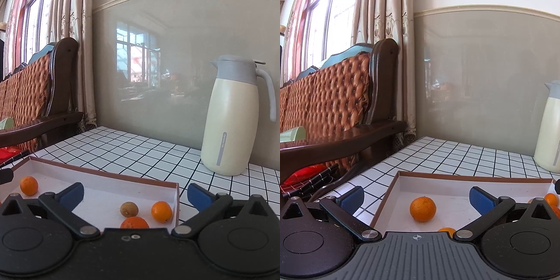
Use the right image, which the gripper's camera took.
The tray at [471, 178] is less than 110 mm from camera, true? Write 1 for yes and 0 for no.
0
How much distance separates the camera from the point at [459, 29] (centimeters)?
Its depth is about 50.9 cm.
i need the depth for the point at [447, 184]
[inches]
I'd say 11.0 in.
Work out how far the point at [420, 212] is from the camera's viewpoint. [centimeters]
Looks like 21.5 cm.
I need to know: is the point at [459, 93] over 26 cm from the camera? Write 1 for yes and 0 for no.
1
